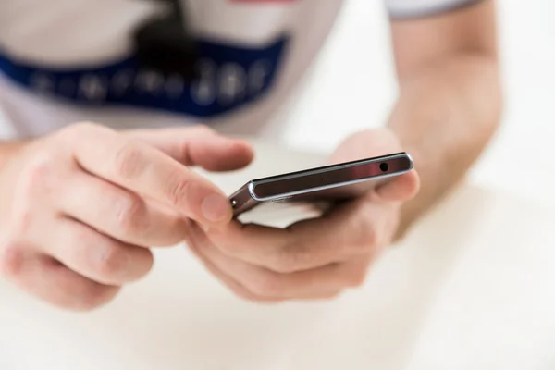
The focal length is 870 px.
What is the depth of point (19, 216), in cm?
43.8
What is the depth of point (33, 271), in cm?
45.6
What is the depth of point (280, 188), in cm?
34.9
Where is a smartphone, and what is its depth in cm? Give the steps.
Position in the image: (320, 183)
Endpoints: (231, 202), (413, 165)
Apparent size = √((413 − 231)² + (202 − 165)²) = 186 px
Real size ≈ 7.6 cm
Distance = focal length × real size / apparent size = 870 × 7.6 / 186 = 35.5 cm
